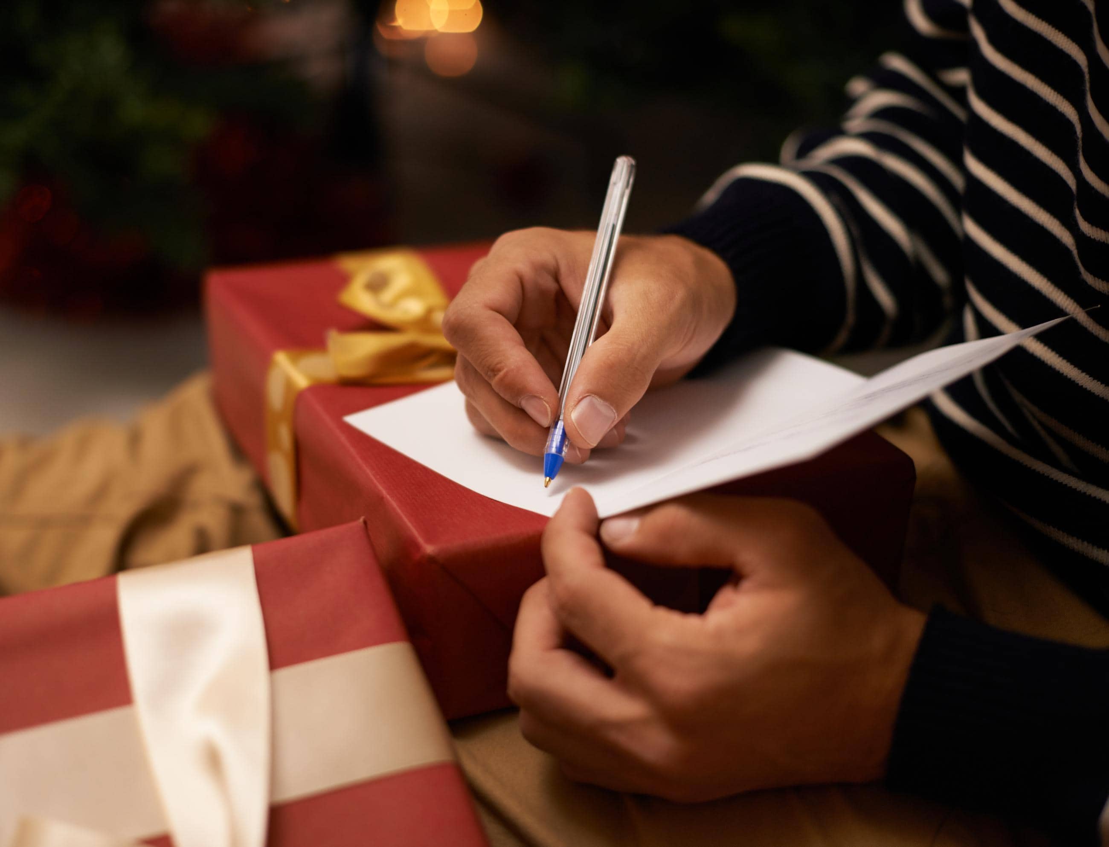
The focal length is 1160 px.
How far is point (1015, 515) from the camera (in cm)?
44.0
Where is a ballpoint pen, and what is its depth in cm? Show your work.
Pixel: (590, 303)
Edge pixels: (544, 487), (628, 156)
Span in pixels = √((628 - 544)² + (487 - 156)²) = 341 px
Physical span ≈ 12.4 cm
Depth = focal length · physical span / span in pixels = 1160 · 12.4 / 341 = 42.2 cm
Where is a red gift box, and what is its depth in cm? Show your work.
Pixel: (439, 516)
Edge pixels: (217, 405), (888, 571)
Span in pixels = √((888 - 217)² + (571 - 405)²) = 691 px
Physical span ≈ 23.5 cm
Depth = focal length · physical span / span in pixels = 1160 · 23.5 / 691 = 39.5 cm
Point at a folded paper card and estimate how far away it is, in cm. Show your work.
Pixel: (683, 429)
Edge pixels: (350, 424), (1060, 318)
Span in pixels = √((1060 - 350)² + (424 - 318)²) = 718 px
Physical span ≈ 25.3 cm
Depth = focal length · physical span / span in pixels = 1160 · 25.3 / 718 = 40.9 cm
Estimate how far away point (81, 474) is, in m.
0.529
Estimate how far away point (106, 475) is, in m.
0.528
